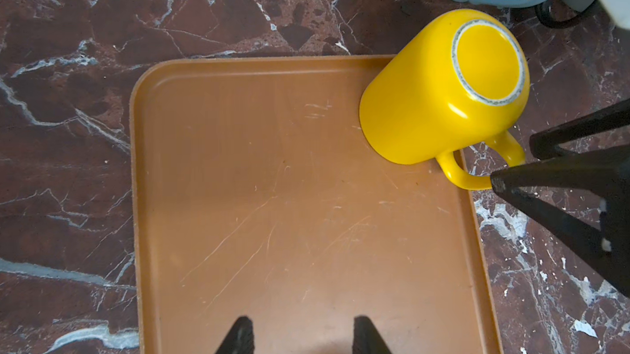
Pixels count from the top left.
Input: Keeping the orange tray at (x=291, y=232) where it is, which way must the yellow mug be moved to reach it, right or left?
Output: Left.
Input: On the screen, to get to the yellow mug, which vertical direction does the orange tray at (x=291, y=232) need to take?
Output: Up.
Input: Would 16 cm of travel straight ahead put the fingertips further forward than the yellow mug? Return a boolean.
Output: True
